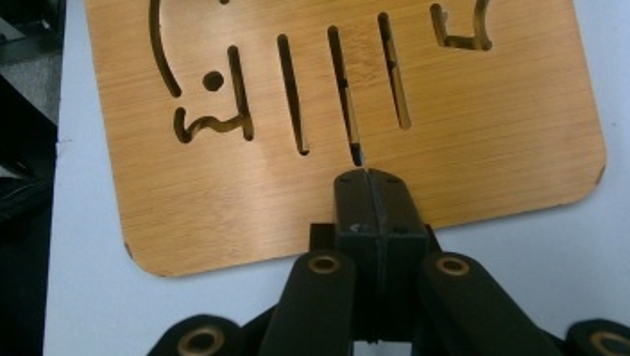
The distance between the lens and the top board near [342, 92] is 0.117 metres.
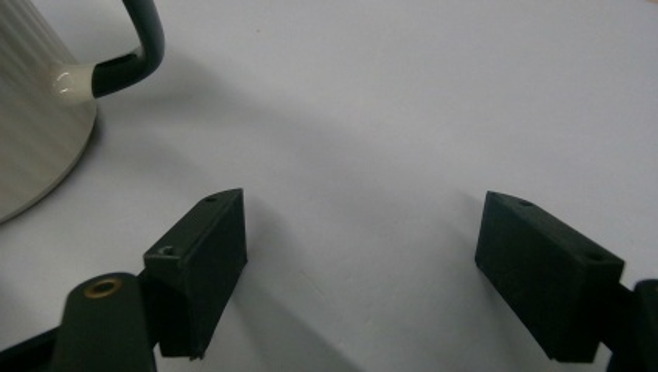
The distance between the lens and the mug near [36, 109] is 0.095 metres.
